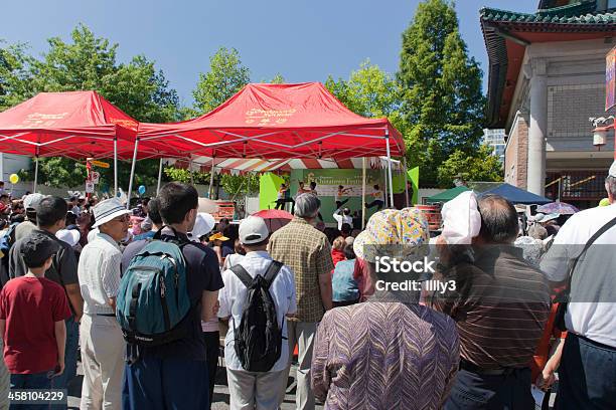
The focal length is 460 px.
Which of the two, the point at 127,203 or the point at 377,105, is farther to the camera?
the point at 377,105

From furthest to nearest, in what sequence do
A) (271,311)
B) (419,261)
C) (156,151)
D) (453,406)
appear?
(156,151) → (271,311) → (453,406) → (419,261)

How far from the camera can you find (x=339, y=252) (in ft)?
18.9

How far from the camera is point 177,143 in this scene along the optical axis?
10648mm

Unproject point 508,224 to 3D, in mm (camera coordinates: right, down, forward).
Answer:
(919, 90, 2086)

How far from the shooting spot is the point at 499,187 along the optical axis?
11367mm

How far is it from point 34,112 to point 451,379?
12415mm

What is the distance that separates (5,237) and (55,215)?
1.18 meters

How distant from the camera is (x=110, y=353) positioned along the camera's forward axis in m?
3.50

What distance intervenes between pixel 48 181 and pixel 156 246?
1118 inches

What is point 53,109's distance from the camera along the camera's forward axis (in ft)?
37.7

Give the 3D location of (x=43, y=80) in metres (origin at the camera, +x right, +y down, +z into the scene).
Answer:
(-15.14, -7.13, 26.12)

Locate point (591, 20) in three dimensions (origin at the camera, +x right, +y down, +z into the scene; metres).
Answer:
(6.05, -3.94, 9.73)

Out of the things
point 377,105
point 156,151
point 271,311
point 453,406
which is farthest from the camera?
point 377,105

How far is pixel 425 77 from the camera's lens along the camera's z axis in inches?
1177

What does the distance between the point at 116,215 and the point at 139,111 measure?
26.4m

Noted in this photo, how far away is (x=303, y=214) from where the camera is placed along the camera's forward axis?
3.96 metres

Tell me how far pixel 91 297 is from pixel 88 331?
0.90ft

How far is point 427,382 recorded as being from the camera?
1.69 meters

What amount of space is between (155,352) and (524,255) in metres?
1.99

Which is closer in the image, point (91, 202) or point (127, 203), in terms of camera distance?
point (127, 203)

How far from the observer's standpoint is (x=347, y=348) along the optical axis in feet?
5.53

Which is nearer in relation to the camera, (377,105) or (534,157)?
(534,157)
